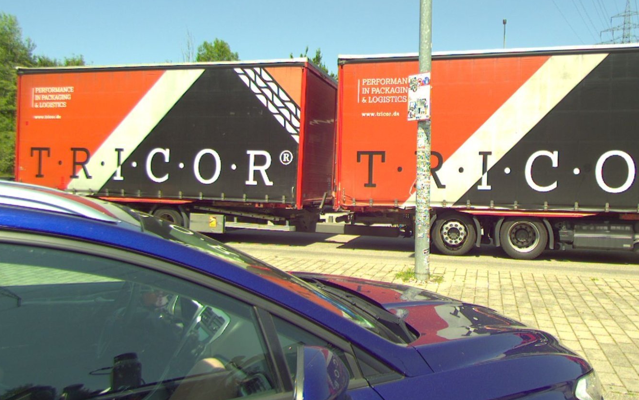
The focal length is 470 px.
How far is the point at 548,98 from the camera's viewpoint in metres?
8.72

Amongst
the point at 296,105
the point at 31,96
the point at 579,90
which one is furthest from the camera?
the point at 31,96

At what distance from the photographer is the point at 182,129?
1123cm

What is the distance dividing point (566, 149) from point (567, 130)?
1.16 ft

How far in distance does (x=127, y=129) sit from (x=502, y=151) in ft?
28.4

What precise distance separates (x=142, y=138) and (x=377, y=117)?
5.59 m

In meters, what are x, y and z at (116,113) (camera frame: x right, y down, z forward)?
(-4.80, -1.99, 11.73)

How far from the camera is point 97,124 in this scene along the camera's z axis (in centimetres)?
1192

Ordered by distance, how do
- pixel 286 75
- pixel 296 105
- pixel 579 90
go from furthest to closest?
pixel 296 105
pixel 286 75
pixel 579 90

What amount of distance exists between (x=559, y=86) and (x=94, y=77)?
10.5 metres

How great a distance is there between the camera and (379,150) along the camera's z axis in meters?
9.76

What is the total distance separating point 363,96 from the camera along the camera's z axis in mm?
9825

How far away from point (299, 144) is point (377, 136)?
2.60m

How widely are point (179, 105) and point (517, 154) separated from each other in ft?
24.4

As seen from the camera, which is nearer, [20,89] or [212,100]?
[212,100]

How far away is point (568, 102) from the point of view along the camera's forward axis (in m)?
8.70

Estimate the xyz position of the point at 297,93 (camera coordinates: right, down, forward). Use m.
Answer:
(-0.52, -2.44, 11.36)

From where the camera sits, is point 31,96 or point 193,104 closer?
point 193,104

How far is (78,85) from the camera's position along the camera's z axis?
475 inches

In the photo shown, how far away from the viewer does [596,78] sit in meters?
8.46

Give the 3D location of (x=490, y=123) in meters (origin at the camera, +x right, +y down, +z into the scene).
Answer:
(3.38, -1.45, 9.09)

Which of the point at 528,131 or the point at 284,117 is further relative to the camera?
the point at 284,117

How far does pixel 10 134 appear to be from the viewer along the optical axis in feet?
41.9
